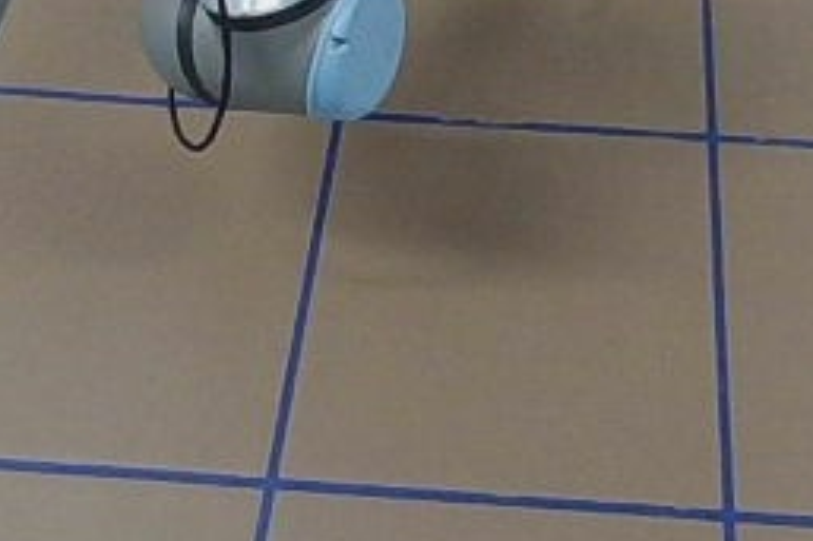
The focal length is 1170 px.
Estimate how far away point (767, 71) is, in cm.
129.3
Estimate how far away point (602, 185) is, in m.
1.20
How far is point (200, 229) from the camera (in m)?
1.17
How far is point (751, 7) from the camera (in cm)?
135.1
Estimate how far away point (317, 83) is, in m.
0.85
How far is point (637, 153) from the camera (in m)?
1.22
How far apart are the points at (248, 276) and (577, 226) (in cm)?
32.9
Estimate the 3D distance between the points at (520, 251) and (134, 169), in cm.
41.3
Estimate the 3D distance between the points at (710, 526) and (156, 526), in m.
0.47
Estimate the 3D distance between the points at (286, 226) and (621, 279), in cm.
34.0
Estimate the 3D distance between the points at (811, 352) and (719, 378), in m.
0.09
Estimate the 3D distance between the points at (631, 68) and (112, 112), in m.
0.57
